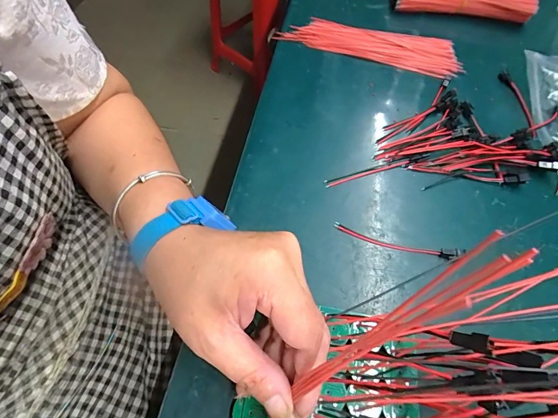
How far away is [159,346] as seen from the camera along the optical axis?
324mm

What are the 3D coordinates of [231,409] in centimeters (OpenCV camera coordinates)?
(-2.8, 11.9, 21.4)

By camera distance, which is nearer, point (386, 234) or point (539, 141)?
point (386, 234)

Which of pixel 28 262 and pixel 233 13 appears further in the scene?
pixel 233 13

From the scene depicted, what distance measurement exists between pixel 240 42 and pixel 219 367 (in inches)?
63.92

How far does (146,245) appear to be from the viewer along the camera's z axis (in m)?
0.209

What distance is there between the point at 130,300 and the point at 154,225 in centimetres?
14.7

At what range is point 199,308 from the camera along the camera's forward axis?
17.4 cm

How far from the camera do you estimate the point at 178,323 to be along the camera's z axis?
0.182 m

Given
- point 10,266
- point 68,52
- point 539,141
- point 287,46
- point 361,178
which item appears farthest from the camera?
point 287,46

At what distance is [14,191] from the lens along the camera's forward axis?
7.66 inches

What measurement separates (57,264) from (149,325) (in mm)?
100

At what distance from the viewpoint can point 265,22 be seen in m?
1.172

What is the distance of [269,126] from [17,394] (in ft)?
0.943

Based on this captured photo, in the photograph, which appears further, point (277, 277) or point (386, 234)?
point (386, 234)

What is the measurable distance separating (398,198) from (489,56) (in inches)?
11.29

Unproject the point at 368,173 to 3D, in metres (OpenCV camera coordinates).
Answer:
(0.083, -0.034, 0.312)

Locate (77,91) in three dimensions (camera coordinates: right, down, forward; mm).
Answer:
(-159, -93, 260)

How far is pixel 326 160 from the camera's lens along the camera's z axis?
0.318 meters

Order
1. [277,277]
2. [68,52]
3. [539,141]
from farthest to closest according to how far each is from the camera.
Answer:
[539,141], [68,52], [277,277]

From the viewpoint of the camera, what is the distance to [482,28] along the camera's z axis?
1.518 feet

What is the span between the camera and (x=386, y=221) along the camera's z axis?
0.944ft

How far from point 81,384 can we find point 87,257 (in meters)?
0.100
